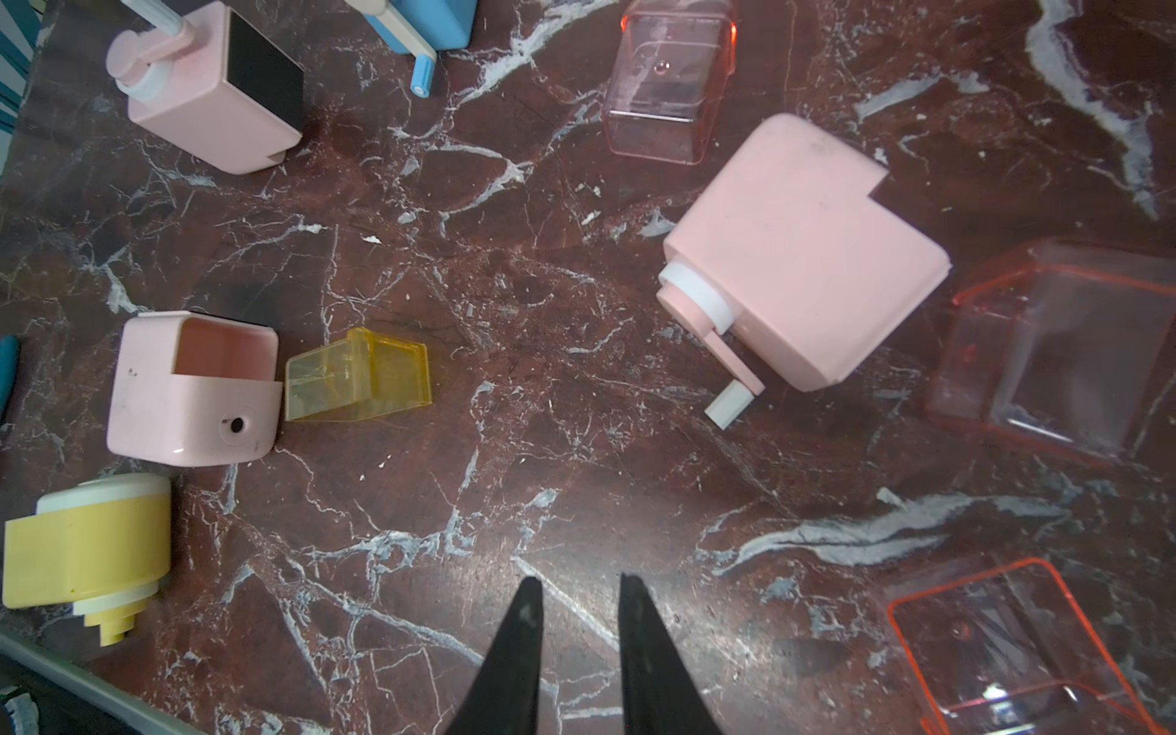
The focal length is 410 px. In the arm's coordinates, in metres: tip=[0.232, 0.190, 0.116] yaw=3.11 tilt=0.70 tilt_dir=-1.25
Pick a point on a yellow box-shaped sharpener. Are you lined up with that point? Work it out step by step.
Yellow box-shaped sharpener: pixel (361, 378)
Spot straight below the gripper: (642, 520)
Error right in the picture ≈ -0.124 m
Error up in the picture ≈ 0.059 m
Picture right, in the arm's axes = (cos(yaw), sin(yaw)) = (cos(3.11), sin(3.11)) = (-1.000, 0.032)
Picture up, in the arm's axes = (-sin(yaw), cos(yaw)) = (-0.032, -1.000)
Move = error right · picture right + error up · picture up = -0.124 · (-1.000, 0.032) + 0.059 · (-0.032, -1.000) = (0.122, -0.063) m
Target = tip + move = (0.232, 0.190) + (0.122, -0.063) = (0.354, 0.127) m
Length of the move = √(0.122² + (-0.063)²) = 0.137 m
Lined up (within 0.02 m)? 0.137 ≥ 0.02, so no
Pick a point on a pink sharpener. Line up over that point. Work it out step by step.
Pink sharpener: pixel (798, 266)
Spot straight below the gripper: (642, 520)
Error right in the picture ≈ 0.061 m
Error up in the picture ≈ 0.088 m
Picture right, in the arm's axes = (cos(yaw), sin(yaw)) = (cos(3.11), sin(3.11)) = (-1.000, 0.032)
Picture up, in the arm's axes = (-sin(yaw), cos(yaw)) = (-0.032, -1.000)
Move = error right · picture right + error up · picture up = 0.061 · (-1.000, 0.032) + 0.088 · (-0.032, -1.000) = (-0.064, -0.086) m
Target = tip + move = (0.232, 0.190) + (-0.064, -0.086) = (0.168, 0.104) m
Length of the move = √((-0.064)² + (-0.086)²) = 0.107 m
Lined up before moving (within 0.02 m)? 0.107 ≥ 0.02, so no
